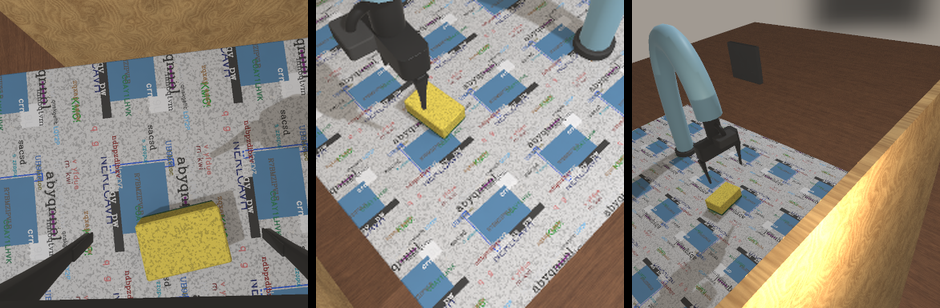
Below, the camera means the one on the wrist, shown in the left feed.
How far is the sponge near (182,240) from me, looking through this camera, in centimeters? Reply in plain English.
Relative to the camera, the sponge near (182,240) sits at a depth of 23.0 centimeters.
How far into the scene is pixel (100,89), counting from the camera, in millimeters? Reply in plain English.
Pixel (100,89) is at a depth of 295 millimeters.
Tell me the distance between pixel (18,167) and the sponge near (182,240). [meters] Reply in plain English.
A string stretched from pixel (18,167) to the sponge near (182,240) would measure 0.252 meters.
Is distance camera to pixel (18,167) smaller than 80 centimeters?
Yes.
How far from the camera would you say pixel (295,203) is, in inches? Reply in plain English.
From the lens, pixel (295,203) is about 10.0 inches away.
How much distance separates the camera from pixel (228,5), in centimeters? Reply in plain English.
Relative to the camera, pixel (228,5) sits at a depth of 52.5 centimeters.
